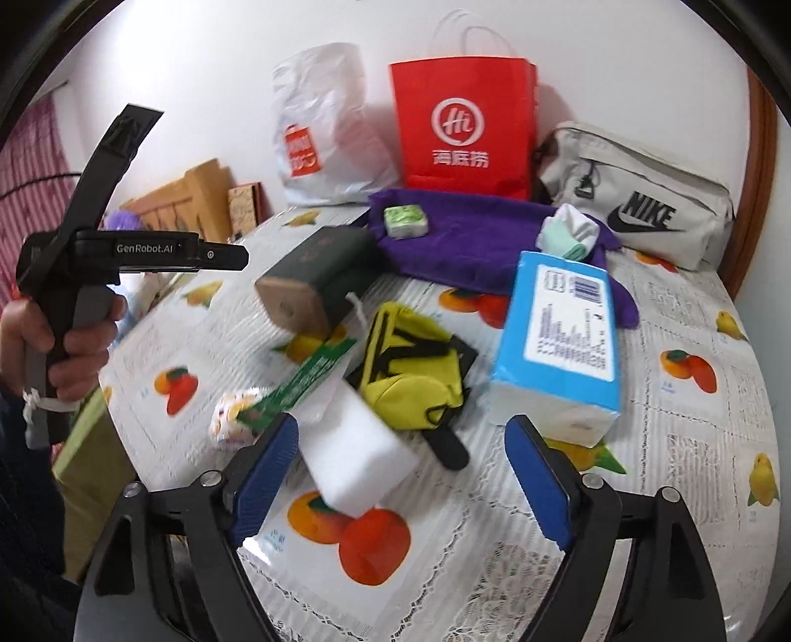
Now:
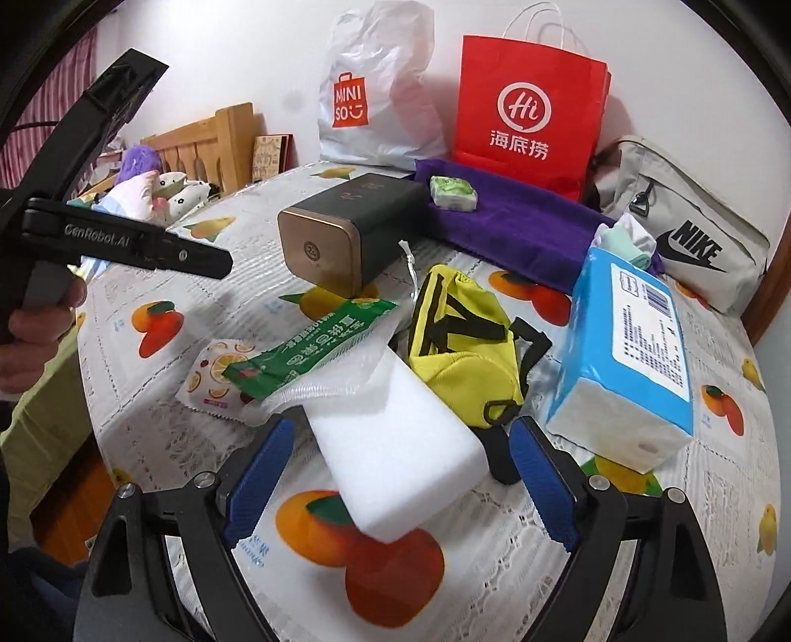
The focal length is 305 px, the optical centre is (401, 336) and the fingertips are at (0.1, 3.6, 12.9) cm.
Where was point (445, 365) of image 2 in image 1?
[386, 388]
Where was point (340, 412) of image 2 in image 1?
[313, 432]
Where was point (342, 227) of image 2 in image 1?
[304, 288]
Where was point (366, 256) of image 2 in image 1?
[330, 304]
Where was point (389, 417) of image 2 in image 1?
[343, 431]
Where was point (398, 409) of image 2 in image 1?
[349, 425]
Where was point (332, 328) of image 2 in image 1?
[311, 369]
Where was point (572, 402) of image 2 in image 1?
[495, 400]
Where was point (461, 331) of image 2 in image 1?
[407, 354]
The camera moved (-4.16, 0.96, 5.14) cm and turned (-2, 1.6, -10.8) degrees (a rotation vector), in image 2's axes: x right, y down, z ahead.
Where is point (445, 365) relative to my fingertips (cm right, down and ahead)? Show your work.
Same point in image 1: (386, 388)
Lens distortion: small
With the camera's turn undone = (386, 388) rotated by (2, -1.6, 10.8) degrees = (369, 373)
Disparity in x = 369 - 445 = -76 px
Pixels from centre = 369 - 401 = -32 px
Depth = (focal length · move right - pixels from centre · move ahead) / disparity = (305 · (-4.16) - (-32) · 5.14) / (-76) = (-1268.8 - (-164.48)) / (-76) = -1104.32 / (-76) = 14.5 cm
Right of the camera = (x - centre x) · depth / focal length = (445 - 401) · 14.5 / 305 = 2.1 cm
Down from the camera = (y - centre y) · depth / focal length = (365 - 336) · 14.5 / 305 = 1.4 cm
Offset = (right, down, depth) - fingertips = (2.1, 1.4, 14.5) - (0.1, 3.6, 12.9) = (2.0, -2.2, 1.6) cm
Is that point where the fingertips would close? no
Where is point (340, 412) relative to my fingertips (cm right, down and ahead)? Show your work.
Same point in image 1: (313, 432)
Lens distortion: too large to triangulate
Depth ≈ 11.5 cm
Right of the camera ≈ -2.4 cm
Down from the camera ≈ 3.0 cm
Offset = (right, down, depth) - fingertips = (-2.4, 3.0, 11.5) - (0.1, 3.6, 12.9) = (-2.5, -0.6, -1.4) cm
Is that point where the fingertips would close? maybe
